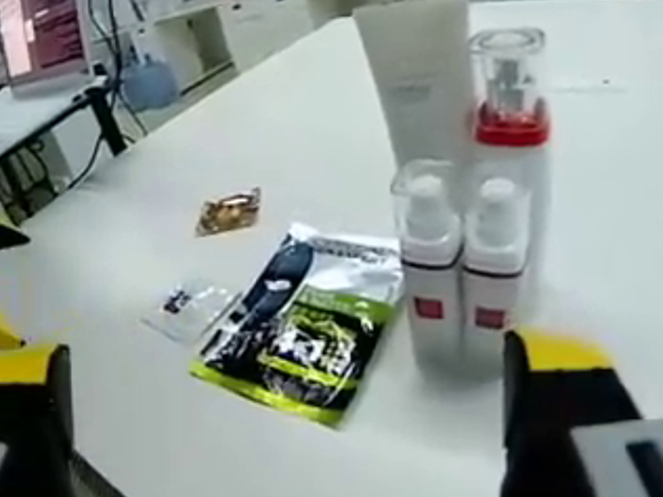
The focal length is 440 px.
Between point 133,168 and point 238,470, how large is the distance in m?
0.509

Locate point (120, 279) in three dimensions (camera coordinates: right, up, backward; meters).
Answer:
(-0.197, -0.037, -0.385)

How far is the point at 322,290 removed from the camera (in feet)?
1.039

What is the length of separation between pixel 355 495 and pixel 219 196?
1.167 feet

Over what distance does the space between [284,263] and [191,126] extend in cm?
44.0

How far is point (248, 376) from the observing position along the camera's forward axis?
272 mm

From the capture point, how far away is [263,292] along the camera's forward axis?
12.96 inches

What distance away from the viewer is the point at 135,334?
0.322 m

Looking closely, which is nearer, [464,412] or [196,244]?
[464,412]

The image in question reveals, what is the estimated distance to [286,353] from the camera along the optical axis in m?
0.281

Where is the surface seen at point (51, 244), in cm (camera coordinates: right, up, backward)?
(-34.1, -1.1, -46.7)

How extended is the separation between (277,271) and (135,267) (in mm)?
154

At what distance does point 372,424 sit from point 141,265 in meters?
0.275

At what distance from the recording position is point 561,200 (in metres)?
0.331

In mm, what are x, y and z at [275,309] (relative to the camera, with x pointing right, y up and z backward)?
(-39, -44, -313)

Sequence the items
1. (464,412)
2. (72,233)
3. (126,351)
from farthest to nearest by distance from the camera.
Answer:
(72,233) → (126,351) → (464,412)

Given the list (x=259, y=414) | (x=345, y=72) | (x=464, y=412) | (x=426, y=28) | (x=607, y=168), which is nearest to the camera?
(x=426, y=28)

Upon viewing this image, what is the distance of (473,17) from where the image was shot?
0.837 m

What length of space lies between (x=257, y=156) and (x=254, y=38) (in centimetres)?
263.0

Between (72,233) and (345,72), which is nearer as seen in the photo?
(72,233)

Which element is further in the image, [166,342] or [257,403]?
[166,342]

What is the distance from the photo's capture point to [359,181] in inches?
16.89

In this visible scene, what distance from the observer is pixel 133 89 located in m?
3.167
